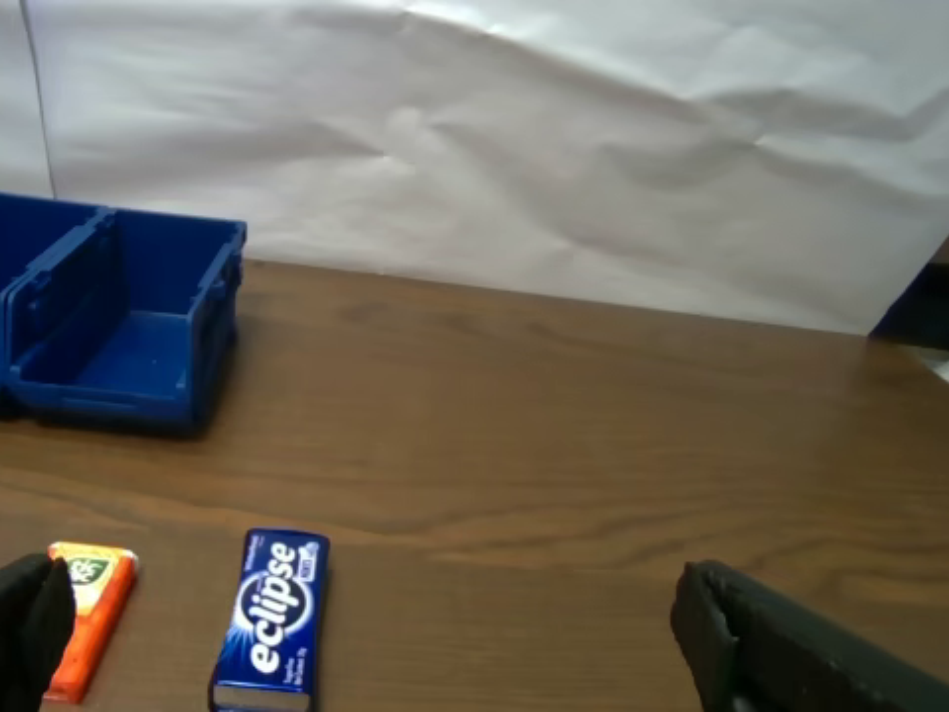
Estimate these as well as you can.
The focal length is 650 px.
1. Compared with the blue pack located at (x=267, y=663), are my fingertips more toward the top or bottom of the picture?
top
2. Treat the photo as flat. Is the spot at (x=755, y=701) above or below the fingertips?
below
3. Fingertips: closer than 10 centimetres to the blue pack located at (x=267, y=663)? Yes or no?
no
